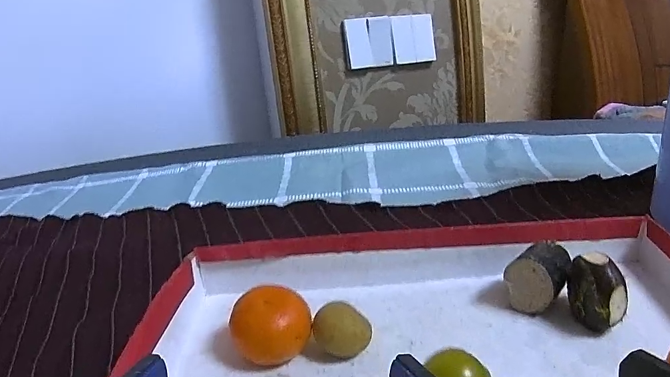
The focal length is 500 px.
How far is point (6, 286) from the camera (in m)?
0.373
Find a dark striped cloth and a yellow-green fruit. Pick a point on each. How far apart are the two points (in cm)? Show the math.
Dark striped cloth: at (8, 307), depth ~ 34.6 cm
Yellow-green fruit: at (341, 328), depth ~ 24.6 cm
Difference in the image plane ~ 24.2 cm
Depth difference = 34.6 - 24.6 = 10.0 cm
Distance = sqrt(difference in the image plane**2 + depth difference**2) = sqrt(24.2**2 + 10.0**2) = 26.2 cm
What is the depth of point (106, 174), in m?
0.616
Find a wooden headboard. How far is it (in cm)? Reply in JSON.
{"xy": [618, 42], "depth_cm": 83.0}
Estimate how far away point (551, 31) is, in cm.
91.8
